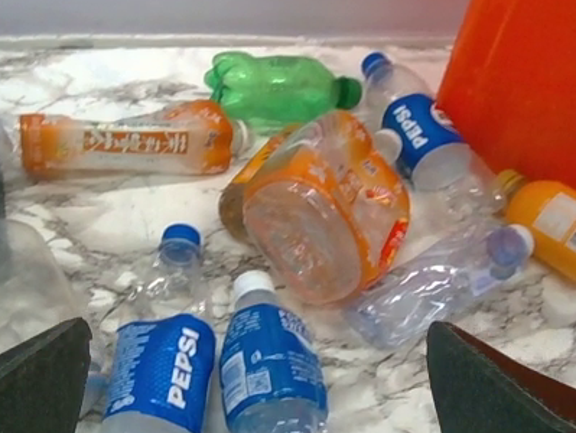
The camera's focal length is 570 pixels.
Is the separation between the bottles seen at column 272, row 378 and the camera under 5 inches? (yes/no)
No.

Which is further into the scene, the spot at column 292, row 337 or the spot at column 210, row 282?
The spot at column 210, row 282.

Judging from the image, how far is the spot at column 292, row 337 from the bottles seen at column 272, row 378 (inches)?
1.4 inches.

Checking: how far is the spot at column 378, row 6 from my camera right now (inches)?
27.6 inches.

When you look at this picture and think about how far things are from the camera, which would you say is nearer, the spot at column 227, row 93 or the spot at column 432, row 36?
The spot at column 227, row 93.

